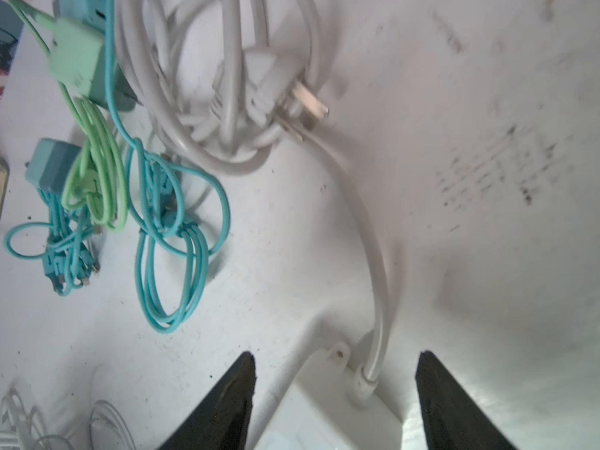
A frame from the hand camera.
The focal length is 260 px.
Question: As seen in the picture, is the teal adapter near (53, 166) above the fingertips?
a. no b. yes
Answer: b

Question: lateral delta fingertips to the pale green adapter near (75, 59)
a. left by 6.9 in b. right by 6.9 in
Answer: a

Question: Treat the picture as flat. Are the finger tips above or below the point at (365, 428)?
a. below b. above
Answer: b

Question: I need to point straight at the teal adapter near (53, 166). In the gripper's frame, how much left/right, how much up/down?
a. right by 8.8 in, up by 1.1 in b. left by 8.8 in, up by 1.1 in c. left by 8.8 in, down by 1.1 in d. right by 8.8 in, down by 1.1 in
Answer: b

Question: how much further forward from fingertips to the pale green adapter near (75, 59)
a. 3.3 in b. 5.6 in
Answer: b

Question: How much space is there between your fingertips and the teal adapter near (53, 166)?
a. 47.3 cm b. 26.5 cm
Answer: b

